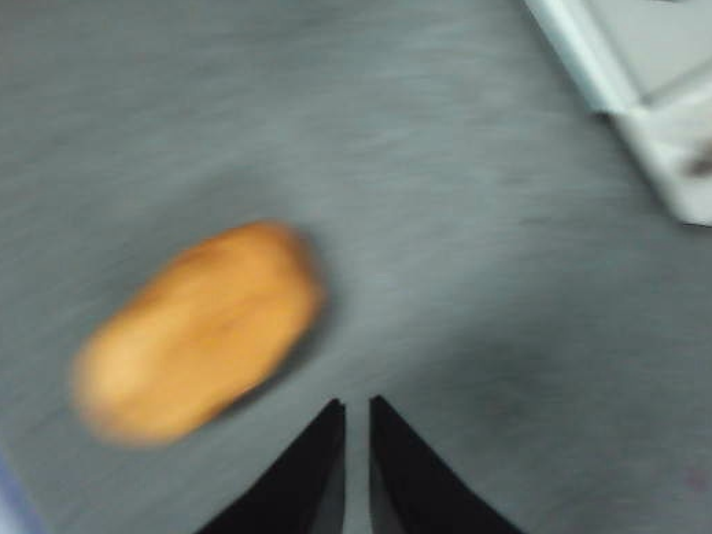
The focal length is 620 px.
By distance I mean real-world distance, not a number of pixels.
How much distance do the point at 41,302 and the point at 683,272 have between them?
0.32 metres

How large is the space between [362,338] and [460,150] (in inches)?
4.25

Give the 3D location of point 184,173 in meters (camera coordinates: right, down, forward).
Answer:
(-0.077, -0.042, 0.277)

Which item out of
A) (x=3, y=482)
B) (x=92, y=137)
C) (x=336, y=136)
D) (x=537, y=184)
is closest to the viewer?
(x=3, y=482)

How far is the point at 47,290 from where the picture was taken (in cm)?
25.5

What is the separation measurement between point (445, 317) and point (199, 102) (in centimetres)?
15.3

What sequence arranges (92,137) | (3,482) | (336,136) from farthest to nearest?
(336,136), (92,137), (3,482)

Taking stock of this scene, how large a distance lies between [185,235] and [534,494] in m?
0.20

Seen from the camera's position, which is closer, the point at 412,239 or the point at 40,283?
the point at 40,283

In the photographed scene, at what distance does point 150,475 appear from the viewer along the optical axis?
0.831 ft

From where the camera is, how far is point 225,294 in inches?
8.84

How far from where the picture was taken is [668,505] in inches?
12.26

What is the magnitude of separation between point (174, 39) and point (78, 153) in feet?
0.23

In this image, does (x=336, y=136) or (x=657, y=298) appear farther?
(x=657, y=298)

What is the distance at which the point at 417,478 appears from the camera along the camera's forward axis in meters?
0.09

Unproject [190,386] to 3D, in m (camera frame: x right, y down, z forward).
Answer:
(-0.059, 0.042, 0.219)

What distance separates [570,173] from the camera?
12.82 inches

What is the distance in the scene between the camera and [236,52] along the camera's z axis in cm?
29.2

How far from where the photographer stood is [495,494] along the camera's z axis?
0.950ft

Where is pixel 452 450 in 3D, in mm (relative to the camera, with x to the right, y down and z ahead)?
(45, 86, 288)

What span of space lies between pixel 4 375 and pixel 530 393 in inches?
9.12

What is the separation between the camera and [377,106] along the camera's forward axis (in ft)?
1.00

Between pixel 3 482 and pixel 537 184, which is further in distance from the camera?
pixel 537 184
